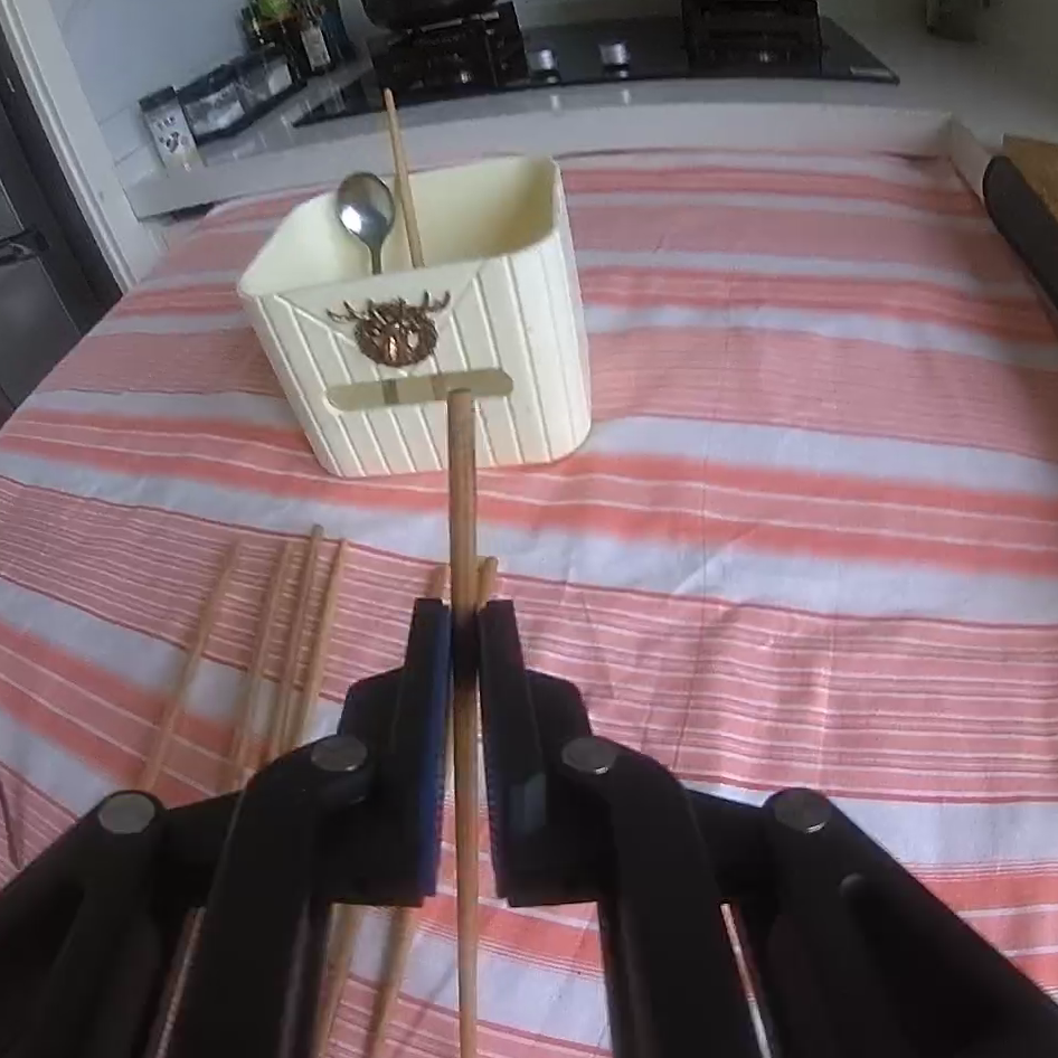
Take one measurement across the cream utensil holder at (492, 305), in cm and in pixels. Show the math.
Physical size ≈ 15.7 cm
Edge pixels: (266, 353), (581, 300)
Size in pixels = √((581 - 266)² + (353 - 300)²) = 319 px
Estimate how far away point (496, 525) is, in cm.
34.4
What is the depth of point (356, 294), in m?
0.30
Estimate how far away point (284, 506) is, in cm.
39.1
